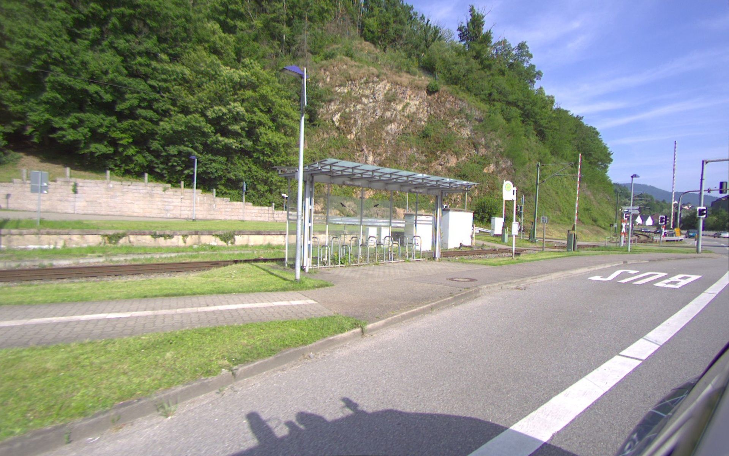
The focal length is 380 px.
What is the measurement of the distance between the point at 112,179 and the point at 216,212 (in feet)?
31.2

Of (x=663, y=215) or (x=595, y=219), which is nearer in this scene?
(x=663, y=215)

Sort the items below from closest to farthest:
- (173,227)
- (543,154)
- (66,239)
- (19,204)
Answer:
(66,239), (173,227), (19,204), (543,154)

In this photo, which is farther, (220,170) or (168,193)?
(220,170)

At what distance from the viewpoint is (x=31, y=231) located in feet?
52.9

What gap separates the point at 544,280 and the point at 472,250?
15.0 m

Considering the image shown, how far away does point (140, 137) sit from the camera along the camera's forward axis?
127ft

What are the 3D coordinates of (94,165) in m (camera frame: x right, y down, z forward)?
(-26.26, -5.49, 37.32)

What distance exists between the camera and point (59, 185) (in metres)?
32.9

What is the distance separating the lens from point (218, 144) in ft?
123

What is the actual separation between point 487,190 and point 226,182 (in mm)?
36891

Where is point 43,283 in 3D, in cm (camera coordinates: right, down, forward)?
(-855, 156, 1019)

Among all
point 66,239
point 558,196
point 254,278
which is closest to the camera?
point 254,278

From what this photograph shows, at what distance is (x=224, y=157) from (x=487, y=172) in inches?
1506

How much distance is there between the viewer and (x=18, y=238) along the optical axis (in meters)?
15.9

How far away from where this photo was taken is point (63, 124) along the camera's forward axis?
33280 millimetres

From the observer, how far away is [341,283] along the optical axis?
880cm

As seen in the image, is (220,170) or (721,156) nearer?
(721,156)

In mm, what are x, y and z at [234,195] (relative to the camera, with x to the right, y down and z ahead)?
(-13785, -2967, 41555)

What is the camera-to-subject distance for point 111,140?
3849 centimetres

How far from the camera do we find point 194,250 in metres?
19.1

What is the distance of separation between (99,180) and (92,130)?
508 centimetres

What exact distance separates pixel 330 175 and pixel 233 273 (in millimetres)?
3778
